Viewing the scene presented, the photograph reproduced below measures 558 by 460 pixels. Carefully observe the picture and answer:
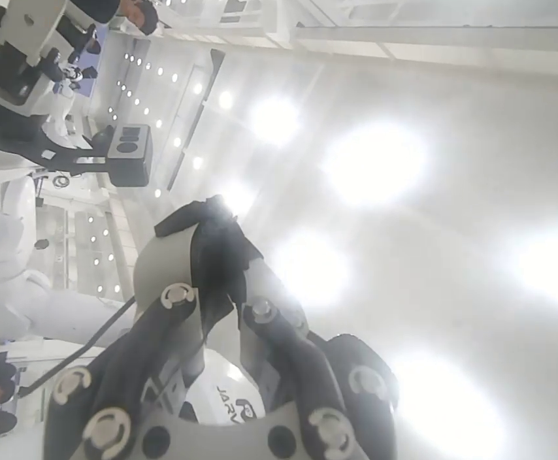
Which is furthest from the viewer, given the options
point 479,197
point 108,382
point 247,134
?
point 247,134

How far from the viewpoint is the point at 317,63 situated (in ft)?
16.982

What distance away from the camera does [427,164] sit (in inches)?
171.34

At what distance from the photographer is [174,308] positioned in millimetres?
86

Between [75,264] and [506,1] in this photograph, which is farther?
[75,264]

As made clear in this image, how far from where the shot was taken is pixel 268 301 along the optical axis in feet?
0.315

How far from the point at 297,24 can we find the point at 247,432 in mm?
6328

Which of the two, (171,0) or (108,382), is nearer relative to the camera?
(108,382)

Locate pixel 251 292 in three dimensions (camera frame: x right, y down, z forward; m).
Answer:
(-0.011, 0.022, 0.102)

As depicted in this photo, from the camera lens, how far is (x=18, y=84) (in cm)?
17.1

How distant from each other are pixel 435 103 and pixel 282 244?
283.5 centimetres

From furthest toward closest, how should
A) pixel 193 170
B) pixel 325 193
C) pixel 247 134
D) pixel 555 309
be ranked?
pixel 193 170 → pixel 247 134 → pixel 325 193 → pixel 555 309

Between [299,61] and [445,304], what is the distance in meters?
4.434

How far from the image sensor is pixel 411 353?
164.06 inches

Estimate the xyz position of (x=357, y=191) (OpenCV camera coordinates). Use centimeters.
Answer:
(109.5, -55.6, 462.2)

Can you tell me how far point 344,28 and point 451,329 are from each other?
451.5 centimetres

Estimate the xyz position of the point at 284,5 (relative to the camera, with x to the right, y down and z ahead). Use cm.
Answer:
(2.6, -373.8, 503.6)

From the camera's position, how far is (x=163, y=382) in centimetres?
7.6

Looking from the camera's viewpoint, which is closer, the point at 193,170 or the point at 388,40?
the point at 388,40

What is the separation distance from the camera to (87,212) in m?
5.884

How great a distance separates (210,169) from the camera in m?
5.872

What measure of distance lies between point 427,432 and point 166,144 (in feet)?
22.799

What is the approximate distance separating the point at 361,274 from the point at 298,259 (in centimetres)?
94.0
